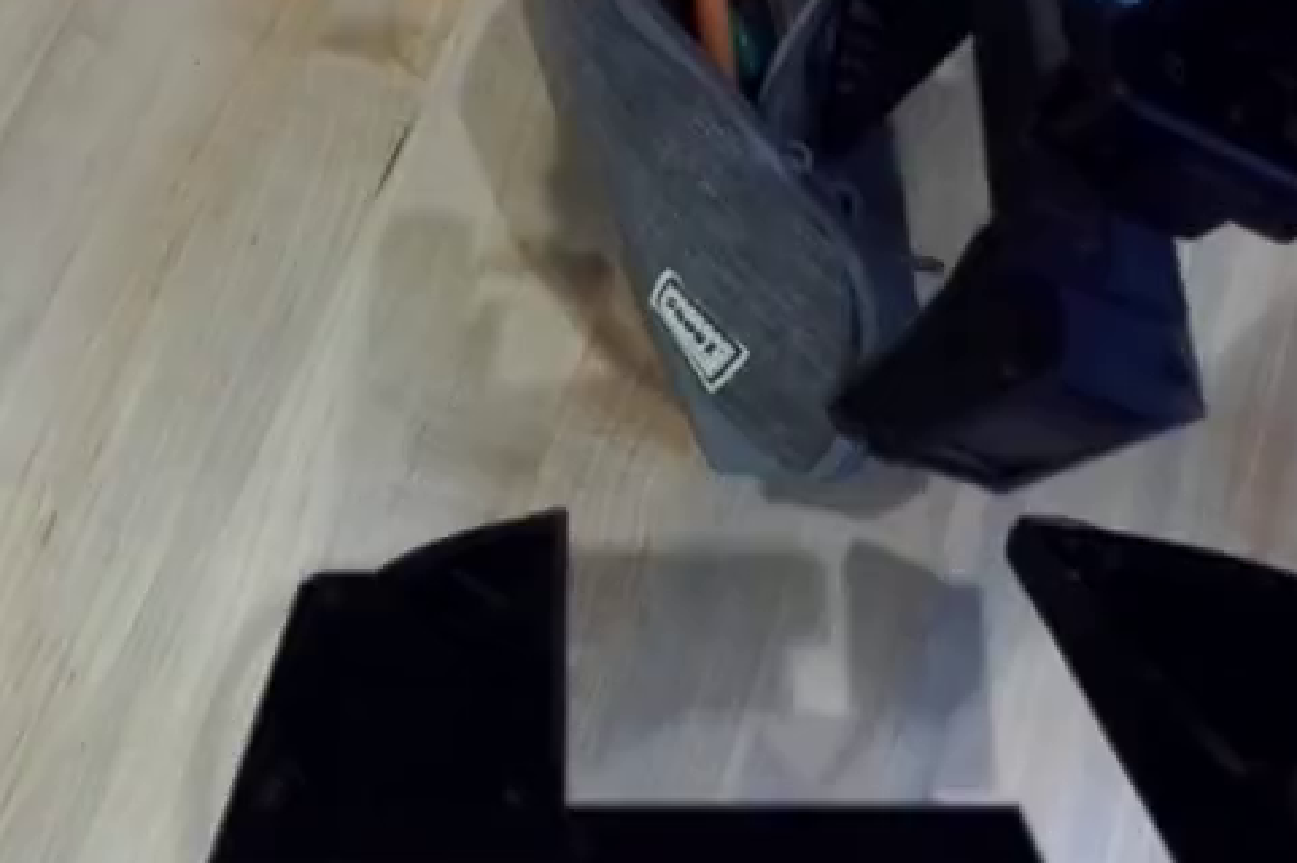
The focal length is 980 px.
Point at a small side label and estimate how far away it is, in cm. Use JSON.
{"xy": [718, 354], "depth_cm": 30.1}
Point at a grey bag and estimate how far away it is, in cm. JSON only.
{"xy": [759, 233], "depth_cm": 27.4}
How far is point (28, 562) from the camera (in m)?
0.327
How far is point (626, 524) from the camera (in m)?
0.331
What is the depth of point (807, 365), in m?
0.281
